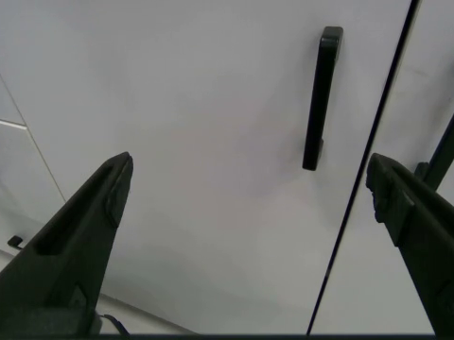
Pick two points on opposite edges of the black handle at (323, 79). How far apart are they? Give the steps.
Actual size ≈ 10.0 cm
Edges: (307, 169), (333, 27)
Apparent size = sqrt((333 - 307)^2 + (169 - 27)^2) = 144 px
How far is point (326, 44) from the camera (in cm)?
17.8
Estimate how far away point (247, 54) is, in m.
0.223
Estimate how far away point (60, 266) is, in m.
0.071
